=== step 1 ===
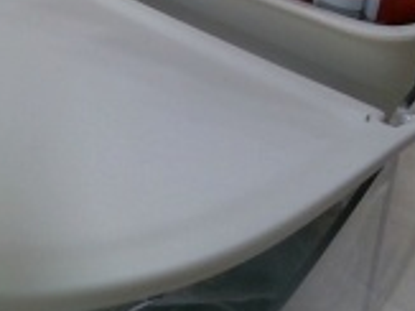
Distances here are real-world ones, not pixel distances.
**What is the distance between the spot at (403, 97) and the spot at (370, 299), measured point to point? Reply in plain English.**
Around 91 mm, point to point.

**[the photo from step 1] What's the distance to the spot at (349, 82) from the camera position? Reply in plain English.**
About 106 mm.

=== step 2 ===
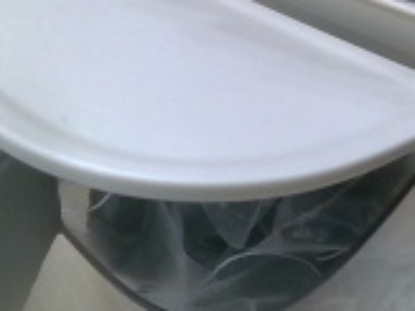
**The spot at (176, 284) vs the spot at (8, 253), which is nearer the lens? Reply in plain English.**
It looks like the spot at (8, 253) is nearer.

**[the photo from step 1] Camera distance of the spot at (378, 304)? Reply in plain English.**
Depth: 188 mm.

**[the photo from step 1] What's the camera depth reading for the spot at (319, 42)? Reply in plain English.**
I'd estimate 105 mm.

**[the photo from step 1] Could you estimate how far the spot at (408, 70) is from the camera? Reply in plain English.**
98 mm, roughly.

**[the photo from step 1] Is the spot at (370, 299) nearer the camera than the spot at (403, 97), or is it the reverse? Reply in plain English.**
Going with the spot at (403, 97).

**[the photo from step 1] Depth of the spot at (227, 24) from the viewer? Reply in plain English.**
The depth is 115 mm.

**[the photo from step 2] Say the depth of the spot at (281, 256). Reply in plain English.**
That's 142 mm.

